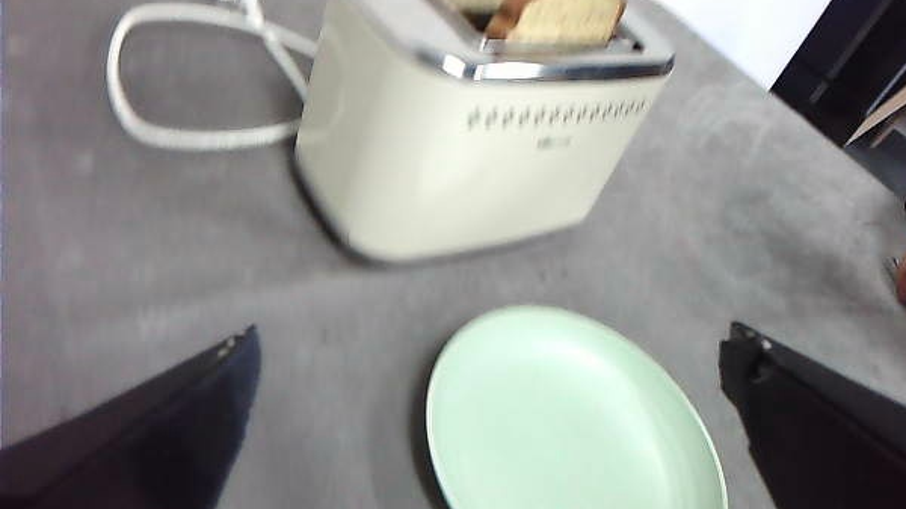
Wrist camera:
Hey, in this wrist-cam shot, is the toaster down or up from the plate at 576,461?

up

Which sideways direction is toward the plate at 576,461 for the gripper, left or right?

right

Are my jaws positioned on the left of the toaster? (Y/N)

N

